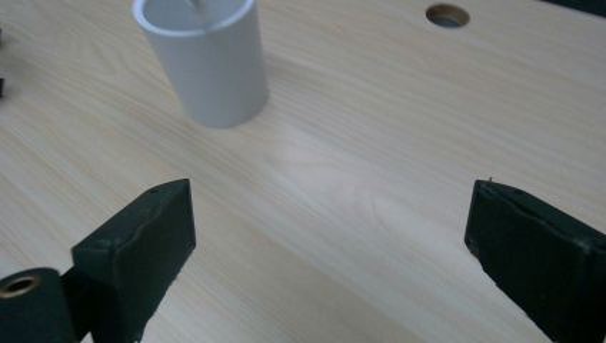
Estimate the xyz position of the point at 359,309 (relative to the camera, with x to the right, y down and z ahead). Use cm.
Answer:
(3.6, 8.8, 19.8)

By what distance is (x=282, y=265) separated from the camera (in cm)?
21.3

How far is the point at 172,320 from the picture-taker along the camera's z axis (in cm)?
19.6

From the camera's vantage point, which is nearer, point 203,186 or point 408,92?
point 203,186

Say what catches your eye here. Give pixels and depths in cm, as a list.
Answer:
- cup [203, 60]: 21.5 cm

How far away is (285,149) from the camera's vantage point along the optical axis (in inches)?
10.39

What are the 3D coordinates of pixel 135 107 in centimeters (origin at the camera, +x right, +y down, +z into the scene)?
(-15.9, -6.0, 29.4)

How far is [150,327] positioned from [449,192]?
229 mm

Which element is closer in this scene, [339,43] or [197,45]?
[197,45]

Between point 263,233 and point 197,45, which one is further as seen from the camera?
point 263,233

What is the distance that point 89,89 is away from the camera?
0.309 metres

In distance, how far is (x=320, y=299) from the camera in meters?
0.201

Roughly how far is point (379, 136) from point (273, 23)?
195 millimetres

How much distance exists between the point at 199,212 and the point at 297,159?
3.46 inches

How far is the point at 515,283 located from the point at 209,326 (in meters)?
0.177

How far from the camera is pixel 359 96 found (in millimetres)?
294

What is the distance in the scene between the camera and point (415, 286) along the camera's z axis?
0.204 metres

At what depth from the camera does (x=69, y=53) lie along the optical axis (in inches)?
13.43
